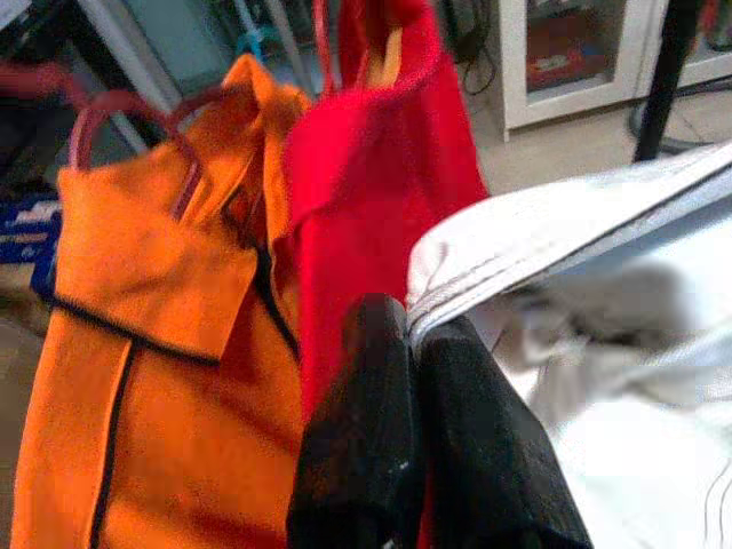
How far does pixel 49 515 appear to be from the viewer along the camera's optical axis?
0.153m

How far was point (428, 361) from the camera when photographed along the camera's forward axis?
0.073 meters

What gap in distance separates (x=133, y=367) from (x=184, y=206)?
0.079 meters

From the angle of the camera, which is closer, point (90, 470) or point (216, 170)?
point (90, 470)

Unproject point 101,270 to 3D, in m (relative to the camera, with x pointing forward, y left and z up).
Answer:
(0.173, 0.102, 0.002)

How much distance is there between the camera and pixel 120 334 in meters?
0.176

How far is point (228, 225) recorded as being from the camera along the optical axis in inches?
9.20

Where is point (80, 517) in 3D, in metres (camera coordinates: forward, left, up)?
(0.159, 0.101, -0.084)

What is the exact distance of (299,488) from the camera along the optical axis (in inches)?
2.40

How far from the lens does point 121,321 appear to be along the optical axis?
0.176 metres

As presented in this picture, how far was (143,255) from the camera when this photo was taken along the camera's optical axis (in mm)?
185

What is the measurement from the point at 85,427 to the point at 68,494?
2.2 centimetres

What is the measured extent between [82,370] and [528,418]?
0.540 ft

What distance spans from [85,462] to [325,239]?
11.7 centimetres

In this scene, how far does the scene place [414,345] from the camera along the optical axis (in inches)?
3.04

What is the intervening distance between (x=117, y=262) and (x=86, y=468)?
0.075 meters

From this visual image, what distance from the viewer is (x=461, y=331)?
0.246 ft

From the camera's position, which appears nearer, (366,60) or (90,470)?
(90,470)

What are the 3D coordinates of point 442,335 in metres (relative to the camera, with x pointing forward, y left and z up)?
(0.075, -0.012, -0.010)

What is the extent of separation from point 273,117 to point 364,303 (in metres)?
0.207
